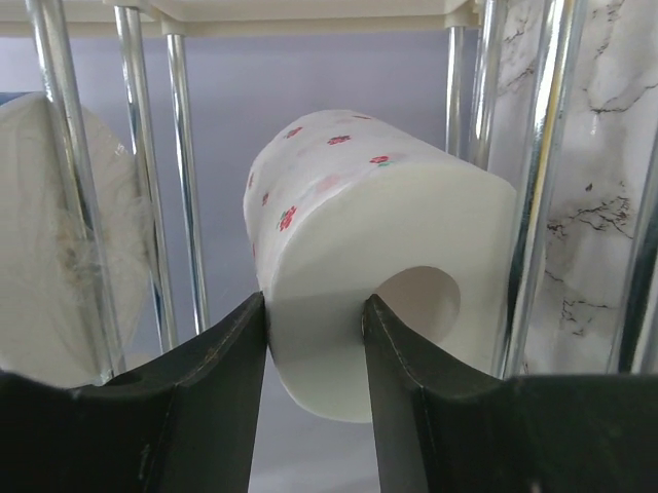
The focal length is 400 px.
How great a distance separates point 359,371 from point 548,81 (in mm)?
108

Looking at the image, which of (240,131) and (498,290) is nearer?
(498,290)

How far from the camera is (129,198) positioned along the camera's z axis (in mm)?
181

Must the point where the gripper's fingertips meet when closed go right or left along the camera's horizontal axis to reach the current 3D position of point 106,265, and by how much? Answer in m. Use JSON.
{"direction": "left", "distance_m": 0.079}

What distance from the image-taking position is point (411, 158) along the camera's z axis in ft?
0.398

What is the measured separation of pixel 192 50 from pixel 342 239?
0.254 m

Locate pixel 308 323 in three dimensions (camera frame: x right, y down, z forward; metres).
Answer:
(-0.008, 0.024, 0.133)

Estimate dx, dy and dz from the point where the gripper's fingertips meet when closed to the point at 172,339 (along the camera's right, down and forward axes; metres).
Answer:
(-0.080, 0.029, 0.069)

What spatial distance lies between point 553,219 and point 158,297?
0.631ft

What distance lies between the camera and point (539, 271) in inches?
5.45

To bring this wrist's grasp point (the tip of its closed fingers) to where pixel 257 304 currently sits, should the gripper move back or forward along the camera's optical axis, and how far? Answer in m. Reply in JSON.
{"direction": "back", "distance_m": 0.021}

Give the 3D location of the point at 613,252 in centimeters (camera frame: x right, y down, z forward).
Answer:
(9.7, 0.0, 13.7)

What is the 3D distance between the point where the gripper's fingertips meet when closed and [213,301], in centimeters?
21.7

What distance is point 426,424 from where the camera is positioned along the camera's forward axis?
53mm

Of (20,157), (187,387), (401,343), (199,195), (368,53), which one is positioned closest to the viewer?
(187,387)

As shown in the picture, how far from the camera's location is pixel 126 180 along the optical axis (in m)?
0.181

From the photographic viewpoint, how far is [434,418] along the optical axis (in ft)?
0.161

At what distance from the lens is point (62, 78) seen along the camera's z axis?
5.05 inches

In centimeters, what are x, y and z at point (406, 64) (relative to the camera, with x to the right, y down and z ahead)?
(5.4, -13.6, 29.1)

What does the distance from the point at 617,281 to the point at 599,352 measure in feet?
0.090

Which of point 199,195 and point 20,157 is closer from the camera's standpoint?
point 20,157

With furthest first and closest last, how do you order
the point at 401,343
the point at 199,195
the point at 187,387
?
1. the point at 199,195
2. the point at 401,343
3. the point at 187,387

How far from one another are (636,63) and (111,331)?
208 millimetres

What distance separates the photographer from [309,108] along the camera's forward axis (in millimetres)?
305

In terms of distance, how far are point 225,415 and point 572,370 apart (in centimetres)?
14.1

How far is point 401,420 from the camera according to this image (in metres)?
0.071

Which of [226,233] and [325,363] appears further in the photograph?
[226,233]
